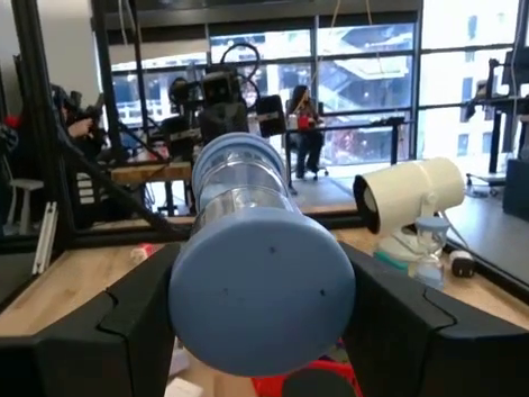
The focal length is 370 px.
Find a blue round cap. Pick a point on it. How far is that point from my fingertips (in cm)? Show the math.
Where the fingertips would meet: pixel (261, 261), depth ≈ 10.9 cm
Blue round cap: pixel (262, 292), depth ≈ 8.2 cm
Ahead = object depth − fingertip depth = 8.2 − 10.9 = -2.7 cm
Right of the fingertips ≈ -0.2 cm
Down from the fingertips ≈ 0.2 cm
Distance = √(ahead² + right² + down²) = √((-2.7)² + (-0.2)² + 0.2²) = 2.7 cm
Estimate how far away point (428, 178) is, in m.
0.59
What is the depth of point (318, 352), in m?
0.09
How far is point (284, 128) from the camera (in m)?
0.58
